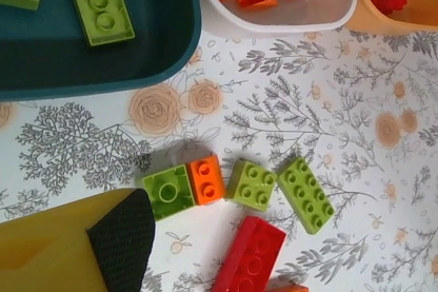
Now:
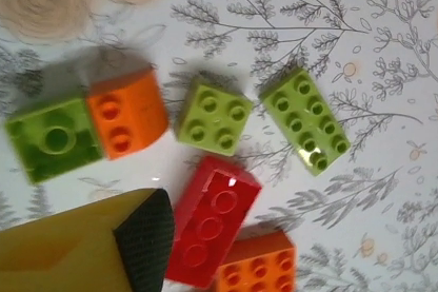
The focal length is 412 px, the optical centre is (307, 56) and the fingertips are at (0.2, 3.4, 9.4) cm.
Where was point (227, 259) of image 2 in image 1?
out of view
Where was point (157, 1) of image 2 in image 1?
[216, 112]
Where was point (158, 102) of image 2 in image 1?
[219, 175]
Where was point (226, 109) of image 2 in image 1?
[263, 176]
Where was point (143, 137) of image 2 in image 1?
[217, 192]
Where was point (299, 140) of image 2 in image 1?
[302, 205]
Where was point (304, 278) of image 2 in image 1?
out of view
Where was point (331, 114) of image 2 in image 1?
[320, 188]
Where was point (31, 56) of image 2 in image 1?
[145, 144]
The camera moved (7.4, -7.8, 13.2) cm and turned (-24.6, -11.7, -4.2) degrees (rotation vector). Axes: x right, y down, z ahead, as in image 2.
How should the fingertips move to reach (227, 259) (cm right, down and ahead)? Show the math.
Match in image 1: out of view, so can't triangulate
Estimated depth ≈ 23.3 cm
Right of the camera = (x - centre x) · depth / focal length = (227 - 307) · 23.3 / 412 = -4.5 cm
Down from the camera = (y - centre y) · depth / focal length = (259 - 56) · 23.3 / 412 = 11.5 cm
From the fingertips = (right, down, depth) - fingertips = (-4.5, 11.5, 23.3) - (0.2, 3.4, 9.4) = (-4.7, 8.1, 13.9) cm
Between the fingers? no
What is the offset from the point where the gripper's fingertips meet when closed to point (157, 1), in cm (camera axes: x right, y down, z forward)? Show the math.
Match in image 1: (216, 112)
Lens distortion: small
With the camera's turn undone = (216, 112) rotated by (24.6, 11.7, 4.2) degrees = (304, -72)
Disparity in x = 304 - 157 = 147 px
Pixels from centre = 304 - 307 = -3 px
Depth = (focal length · move right - pixels from centre · move ahead) / disparity = (412 · 7.4 - (-3) · 13.2) / 147 = (3048.8 - (-39.6)) / 147 = 3088.4 / 147 = 21.0 cm
Right of the camera = (x - centre x) · depth / focal length = (157 - 307) · 21.0 / 412 = -7.6 cm
Down from the camera = (y - centre y) · depth / focal length = (1 - 56) · 21.0 / 412 = -2.8 cm
From the fingertips = (right, down, depth) - fingertips = (-7.6, -2.8, 21.0) - (0.2, 3.4, 9.4) = (-7.8, -6.2, 11.6) cm
Between the fingers? no
